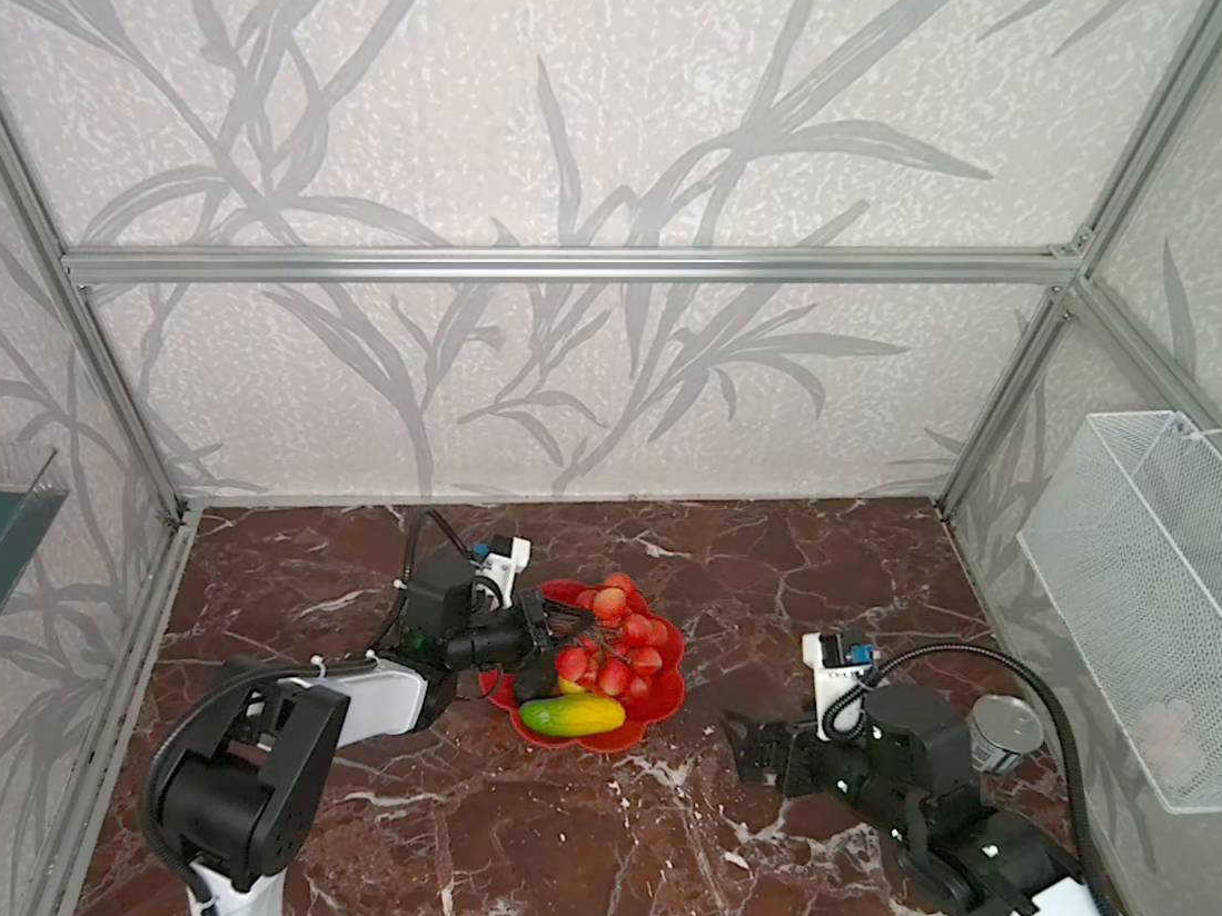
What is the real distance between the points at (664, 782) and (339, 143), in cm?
79.4
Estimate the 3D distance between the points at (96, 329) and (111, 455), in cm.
18.2
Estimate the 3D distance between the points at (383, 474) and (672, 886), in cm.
71.6
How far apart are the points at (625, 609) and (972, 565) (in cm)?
63.3
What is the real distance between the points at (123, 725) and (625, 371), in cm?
79.5
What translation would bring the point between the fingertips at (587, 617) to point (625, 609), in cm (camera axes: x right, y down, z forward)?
4.3, -0.9, -0.1
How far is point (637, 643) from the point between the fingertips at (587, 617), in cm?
6.3
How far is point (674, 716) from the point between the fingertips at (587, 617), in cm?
16.1
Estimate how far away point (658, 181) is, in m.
0.920
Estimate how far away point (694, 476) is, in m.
1.252
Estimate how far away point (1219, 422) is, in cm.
79.4
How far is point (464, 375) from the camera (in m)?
1.116
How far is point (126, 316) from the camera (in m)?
1.027
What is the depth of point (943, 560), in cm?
117.2
